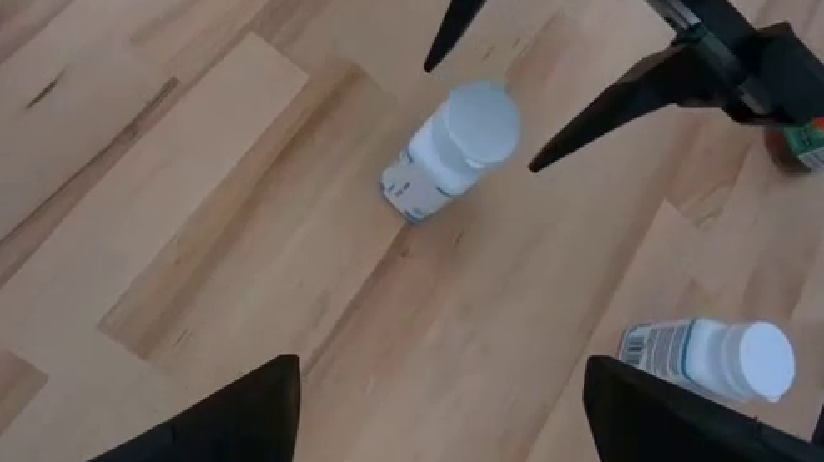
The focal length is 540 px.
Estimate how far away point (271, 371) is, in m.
0.094
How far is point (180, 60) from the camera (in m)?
0.288
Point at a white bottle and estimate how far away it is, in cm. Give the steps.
Position in the image: (466, 140)
Opposite edges: (425, 124), (479, 178)
Apparent size = √((479 - 425)² + (178 - 124)²) = 76 px
Actual size ≈ 3.7 cm
Distance from the camera = focal length · actual size / apparent size = 540 · 3.7 / 76 = 26.3 cm
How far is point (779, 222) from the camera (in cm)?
41.5
